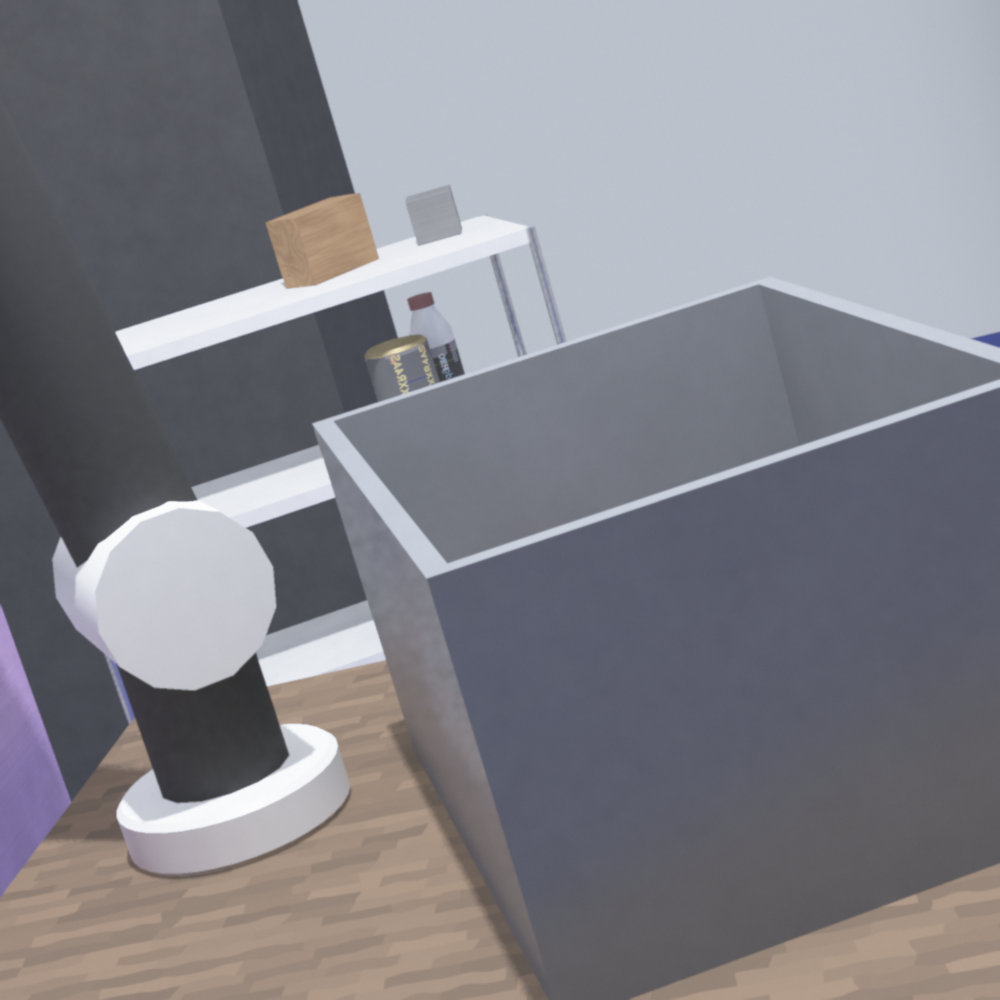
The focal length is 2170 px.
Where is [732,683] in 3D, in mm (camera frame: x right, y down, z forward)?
(104, 82, 969)

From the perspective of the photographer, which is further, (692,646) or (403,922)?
(403,922)

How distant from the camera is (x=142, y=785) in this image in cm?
134.1

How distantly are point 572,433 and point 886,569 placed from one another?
392mm

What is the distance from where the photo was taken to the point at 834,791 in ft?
3.25

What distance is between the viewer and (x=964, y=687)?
39.10 inches

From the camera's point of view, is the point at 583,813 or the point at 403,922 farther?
the point at 403,922

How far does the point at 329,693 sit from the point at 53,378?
39.4cm

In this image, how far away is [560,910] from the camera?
0.97 m

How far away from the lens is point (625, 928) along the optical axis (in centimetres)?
98.2

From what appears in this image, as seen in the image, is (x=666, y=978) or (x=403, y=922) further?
(x=403, y=922)

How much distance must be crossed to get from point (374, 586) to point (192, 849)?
7.42 inches

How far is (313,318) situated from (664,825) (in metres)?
2.28

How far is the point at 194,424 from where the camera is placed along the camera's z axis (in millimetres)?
3266

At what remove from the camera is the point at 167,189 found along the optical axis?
316.4cm

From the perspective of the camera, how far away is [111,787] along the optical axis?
1.46 metres

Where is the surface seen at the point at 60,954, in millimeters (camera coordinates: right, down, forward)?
(-247, 255, 1218)

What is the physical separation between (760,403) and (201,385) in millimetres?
1987

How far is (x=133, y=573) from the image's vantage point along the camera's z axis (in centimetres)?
122.5

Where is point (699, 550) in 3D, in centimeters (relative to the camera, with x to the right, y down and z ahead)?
(8.8, 2.2, 95.3)

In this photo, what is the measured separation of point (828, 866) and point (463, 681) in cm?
19.7
